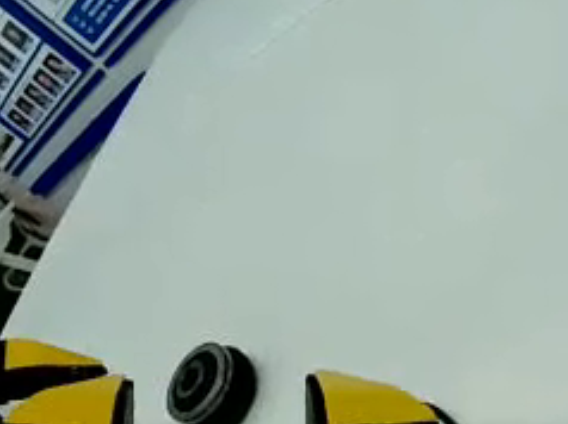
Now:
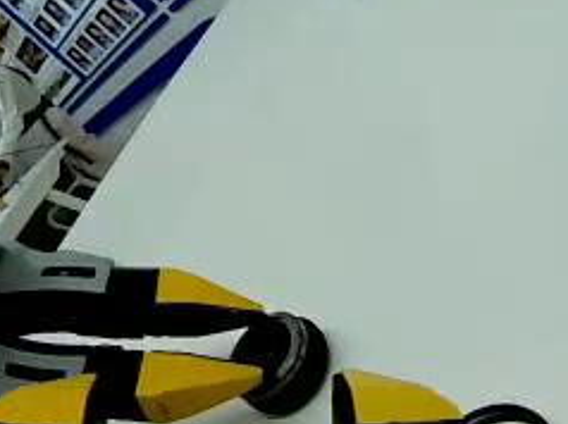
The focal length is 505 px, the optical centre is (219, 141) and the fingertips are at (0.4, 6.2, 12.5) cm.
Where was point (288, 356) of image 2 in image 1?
[216, 380]
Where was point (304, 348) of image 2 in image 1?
[230, 373]
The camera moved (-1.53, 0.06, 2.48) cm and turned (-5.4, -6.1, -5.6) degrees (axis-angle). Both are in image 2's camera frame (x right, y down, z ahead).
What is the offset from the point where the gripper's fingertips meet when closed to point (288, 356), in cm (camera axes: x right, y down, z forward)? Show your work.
Match in image 1: (216, 380)
Lens distortion: too large to triangulate
Depth by eye ≈ 18.3 cm
Right of the camera ≈ 2.7 cm
Down from the camera ≈ 8.4 cm
Offset = (right, down, depth) − fingertips = (2.7, 8.4, 18.3) − (0.4, 6.2, 12.5) = (2.3, 2.2, 5.8) cm
Is that point where the fingertips would close? no
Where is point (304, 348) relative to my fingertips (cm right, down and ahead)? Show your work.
Match in image 1: (230, 373)
Lens distortion: too large to triangulate
Depth by eye ≈ 18.3 cm
Right of the camera ≈ 3.3 cm
Down from the camera ≈ 8.1 cm
Offset = (right, down, depth) − fingertips = (3.3, 8.1, 18.3) − (0.4, 6.2, 12.5) = (2.9, 1.9, 5.8) cm
Is that point where the fingertips would close? no
